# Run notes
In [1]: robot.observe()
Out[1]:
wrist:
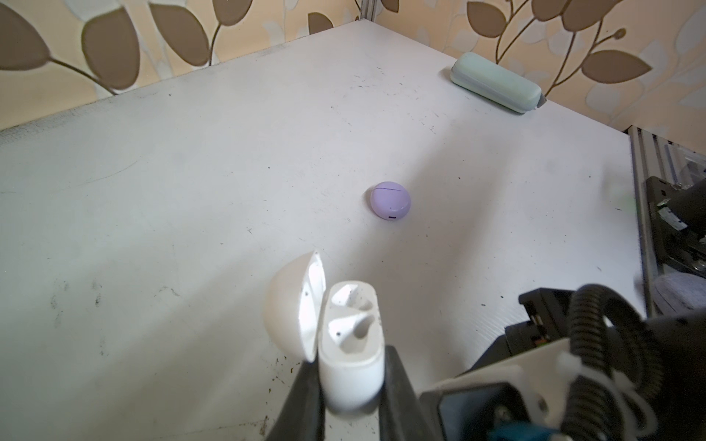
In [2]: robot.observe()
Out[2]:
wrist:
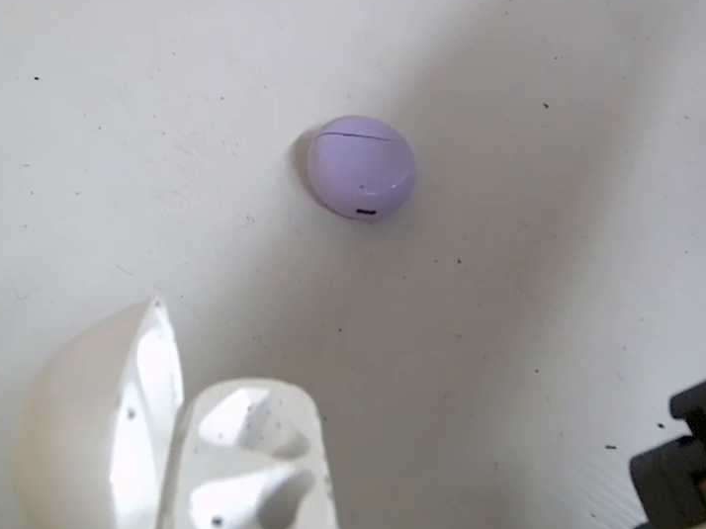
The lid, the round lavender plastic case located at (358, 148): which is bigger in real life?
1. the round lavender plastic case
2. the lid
1.
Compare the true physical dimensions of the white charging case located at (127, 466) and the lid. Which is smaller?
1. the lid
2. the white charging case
1.
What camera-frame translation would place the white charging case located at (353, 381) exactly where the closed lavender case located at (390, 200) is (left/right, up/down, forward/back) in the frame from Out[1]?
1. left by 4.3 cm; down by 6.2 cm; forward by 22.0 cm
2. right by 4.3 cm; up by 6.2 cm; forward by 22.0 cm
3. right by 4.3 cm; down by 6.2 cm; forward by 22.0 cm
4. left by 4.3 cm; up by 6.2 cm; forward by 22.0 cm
2.
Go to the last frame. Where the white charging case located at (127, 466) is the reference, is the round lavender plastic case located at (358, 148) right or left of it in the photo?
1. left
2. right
2.
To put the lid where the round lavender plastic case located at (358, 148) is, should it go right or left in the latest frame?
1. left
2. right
2.
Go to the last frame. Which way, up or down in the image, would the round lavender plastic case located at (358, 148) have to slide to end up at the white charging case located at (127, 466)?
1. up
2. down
2.
